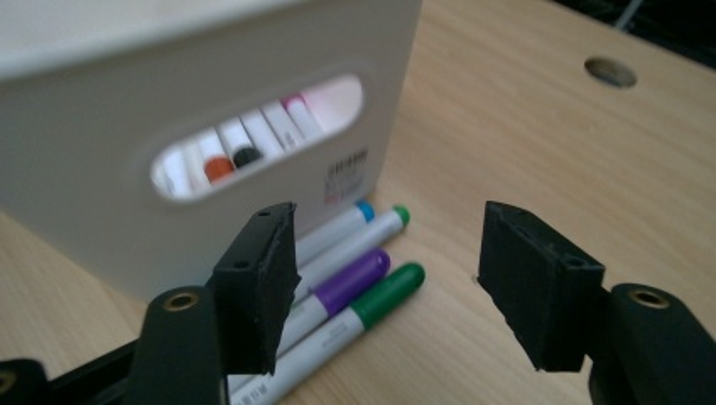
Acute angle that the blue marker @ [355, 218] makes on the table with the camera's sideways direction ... 37 deg
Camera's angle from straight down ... 35 deg
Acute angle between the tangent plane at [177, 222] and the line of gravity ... 3 deg
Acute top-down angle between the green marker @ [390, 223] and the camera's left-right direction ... 39 deg
